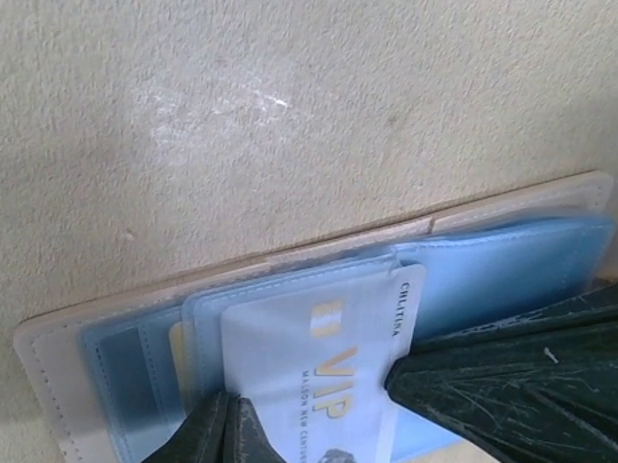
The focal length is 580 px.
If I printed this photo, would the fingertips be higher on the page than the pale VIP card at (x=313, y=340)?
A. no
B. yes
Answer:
A
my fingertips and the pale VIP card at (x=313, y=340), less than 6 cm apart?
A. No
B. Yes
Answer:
B
